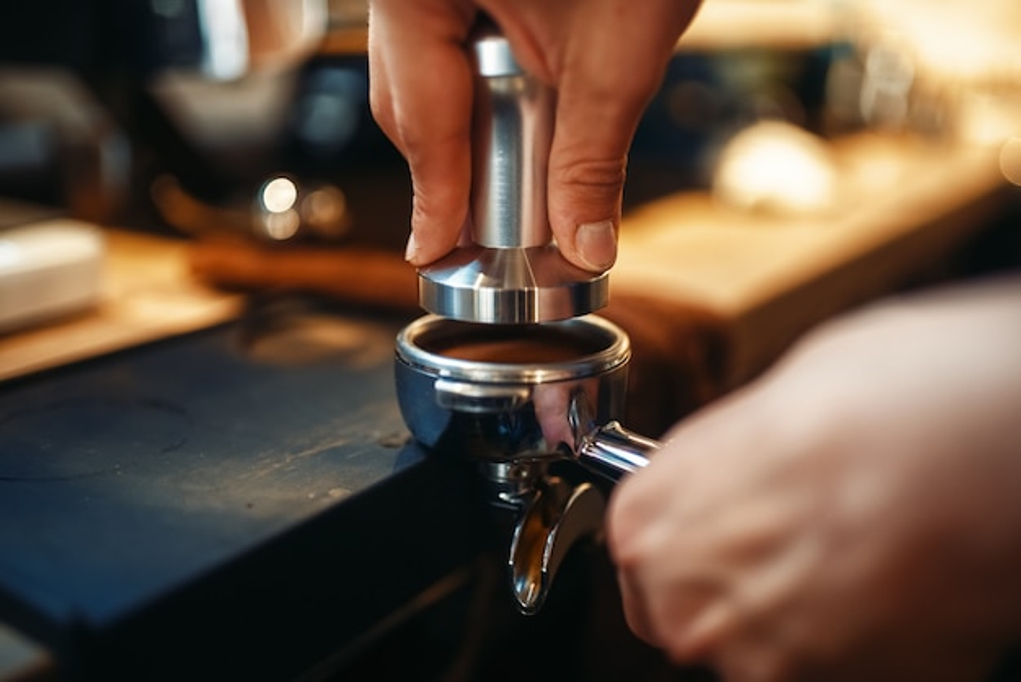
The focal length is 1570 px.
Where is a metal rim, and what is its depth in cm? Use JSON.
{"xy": [512, 372], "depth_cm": 46.4}
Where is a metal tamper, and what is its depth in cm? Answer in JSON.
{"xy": [508, 211], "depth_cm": 47.6}
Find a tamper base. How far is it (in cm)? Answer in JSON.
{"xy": [509, 286], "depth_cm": 47.0}
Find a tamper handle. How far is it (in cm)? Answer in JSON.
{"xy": [509, 147], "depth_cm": 47.3}
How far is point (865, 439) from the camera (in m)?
0.371
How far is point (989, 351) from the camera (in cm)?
36.9
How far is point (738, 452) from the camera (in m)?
0.395
